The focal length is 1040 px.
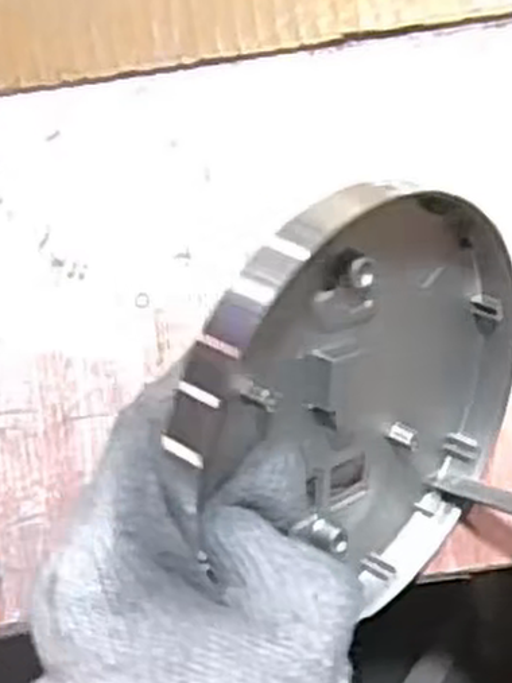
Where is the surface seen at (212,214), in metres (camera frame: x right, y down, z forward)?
(-0.015, -0.045, 0.377)

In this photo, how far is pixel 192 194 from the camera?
37.7 cm

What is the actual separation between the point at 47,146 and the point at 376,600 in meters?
0.198

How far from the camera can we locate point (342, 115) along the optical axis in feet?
1.232

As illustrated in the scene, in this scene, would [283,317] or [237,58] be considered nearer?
[283,317]

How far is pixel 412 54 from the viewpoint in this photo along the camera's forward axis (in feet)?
1.230

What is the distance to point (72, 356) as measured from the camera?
0.375m

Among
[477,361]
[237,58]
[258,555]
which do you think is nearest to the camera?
[258,555]

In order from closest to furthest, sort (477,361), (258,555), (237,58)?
(258,555) < (477,361) < (237,58)

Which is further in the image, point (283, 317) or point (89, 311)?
point (89, 311)

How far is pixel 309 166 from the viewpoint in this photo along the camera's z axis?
1.231 feet

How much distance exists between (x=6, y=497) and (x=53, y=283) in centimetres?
7.8

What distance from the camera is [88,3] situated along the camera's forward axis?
383 mm

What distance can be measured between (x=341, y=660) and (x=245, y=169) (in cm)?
18.2

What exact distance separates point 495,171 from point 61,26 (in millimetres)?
163

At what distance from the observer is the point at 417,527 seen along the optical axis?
0.347 meters

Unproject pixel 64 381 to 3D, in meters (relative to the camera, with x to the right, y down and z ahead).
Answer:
(-0.068, 0.015, 0.375)

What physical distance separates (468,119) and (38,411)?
0.185 m

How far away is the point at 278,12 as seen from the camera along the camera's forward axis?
1.241 ft

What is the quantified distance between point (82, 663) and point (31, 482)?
0.420ft

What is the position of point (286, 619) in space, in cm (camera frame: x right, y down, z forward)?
(0.8, 6.9, 25.5)

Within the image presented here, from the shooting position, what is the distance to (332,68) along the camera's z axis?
377mm
